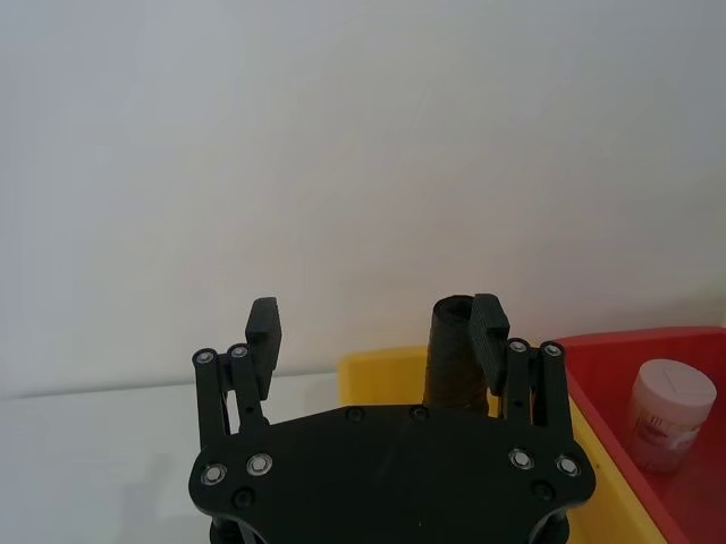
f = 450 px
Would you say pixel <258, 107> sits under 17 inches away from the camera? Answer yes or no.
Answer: Yes
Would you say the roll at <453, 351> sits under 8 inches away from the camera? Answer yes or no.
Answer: No
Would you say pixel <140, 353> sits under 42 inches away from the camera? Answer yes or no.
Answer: Yes
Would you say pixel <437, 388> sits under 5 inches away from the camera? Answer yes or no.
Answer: No
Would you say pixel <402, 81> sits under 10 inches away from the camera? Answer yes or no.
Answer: No
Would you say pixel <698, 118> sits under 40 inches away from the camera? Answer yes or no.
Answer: Yes
